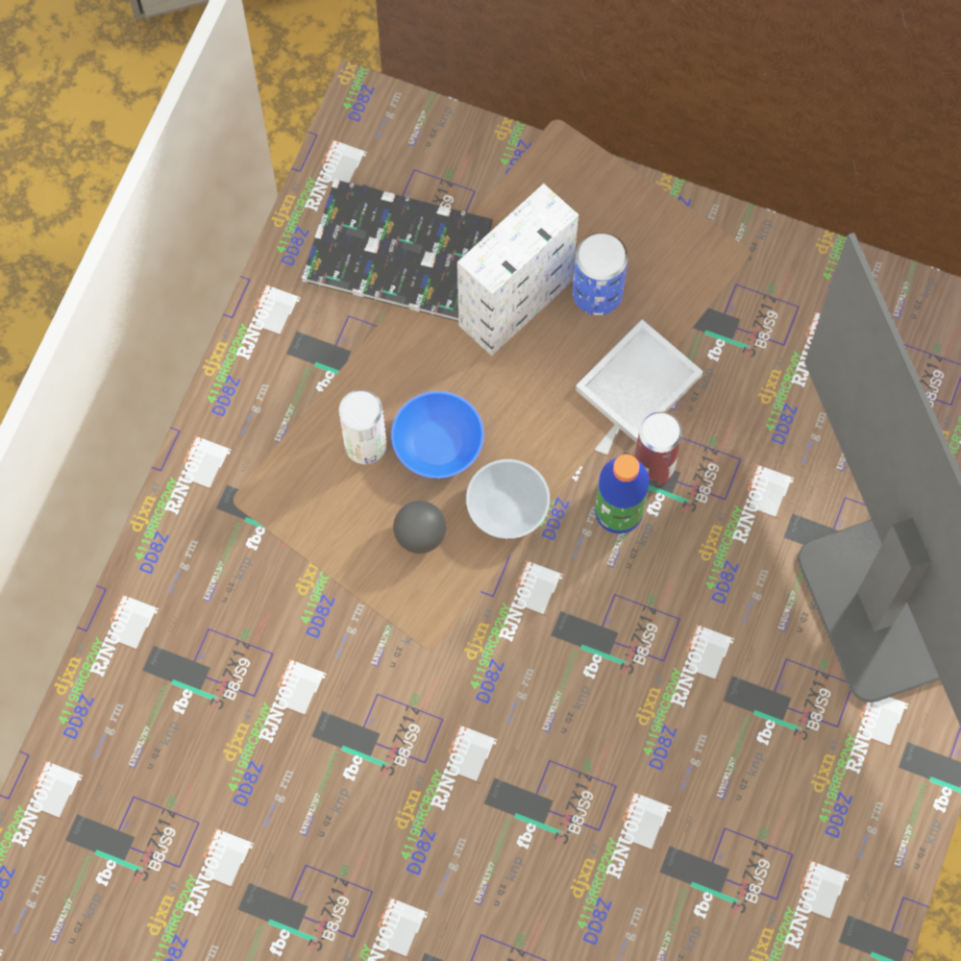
If you measured straight from the can at pixel column 658, row 446 to the tray at pixel column 638, row 379 with a ruler, what would you get, in m?
=> ~0.19 m.
What's the distance to the can at pixel column 658, row 446 from the camera position, in m?
=> ~2.91 m.
Estimate depth: the ball at pixel column 419, row 527. In m, please.
=> ~2.95 m.
Estimate the distance that separates the ball at pixel column 419, row 527 and the surface at column 630, row 152. In m, please.
=> ~0.81 m.
